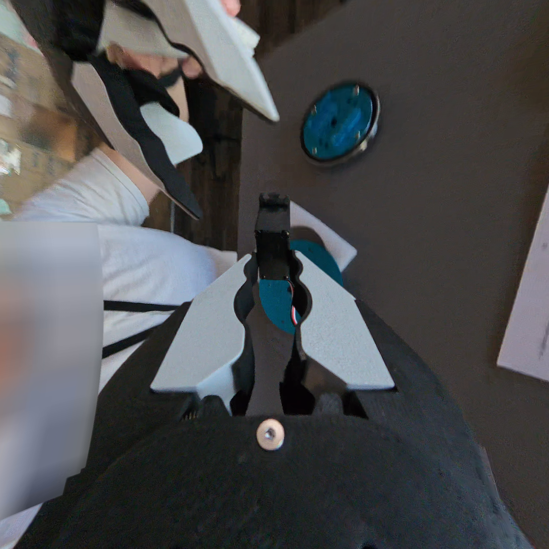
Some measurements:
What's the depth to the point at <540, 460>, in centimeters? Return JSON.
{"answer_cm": 18.3}
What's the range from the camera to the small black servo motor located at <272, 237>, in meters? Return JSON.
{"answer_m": 0.131}
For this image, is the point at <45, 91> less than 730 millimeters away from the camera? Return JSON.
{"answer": false}
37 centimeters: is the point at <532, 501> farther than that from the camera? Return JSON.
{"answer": false}
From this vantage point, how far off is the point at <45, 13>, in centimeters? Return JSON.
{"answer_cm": 11.4}
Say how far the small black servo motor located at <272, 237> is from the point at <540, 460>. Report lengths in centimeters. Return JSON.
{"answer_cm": 27.7}
